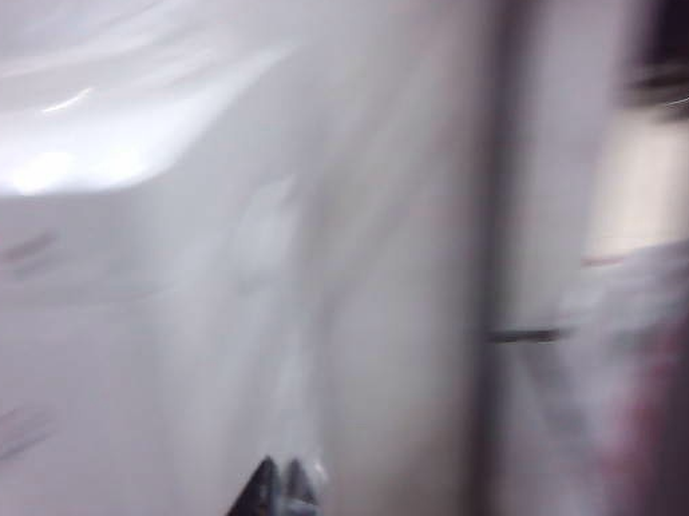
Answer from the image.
Question: is point [118, 68] further away than 20cm from cam
Answer: yes

Question: is point [426, 300] further away than 100cm from cam
Answer: no

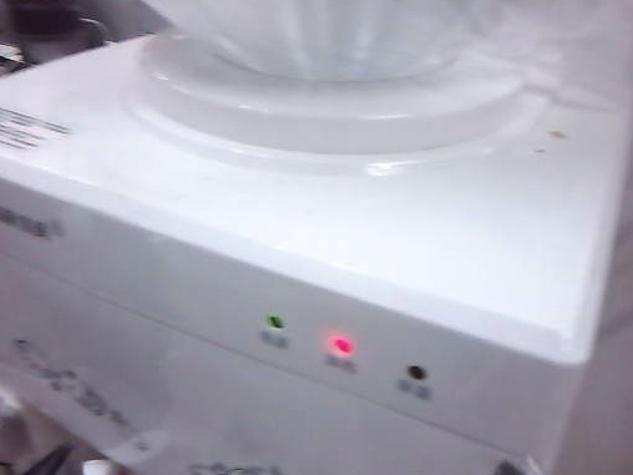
Question: is point [223, 387] further away than 40cm from cam
Answer: no

Question: is point [535, 13] further away than 50cm from cam
Answer: no

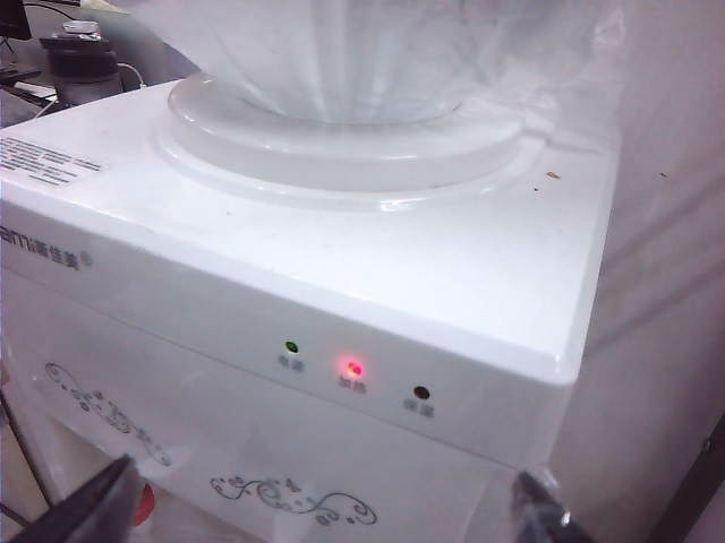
Question: is point [622, 525] further away than 36cm from cam
Answer: yes

Question: is point [177, 513] further away than 10cm from cam
Answer: yes

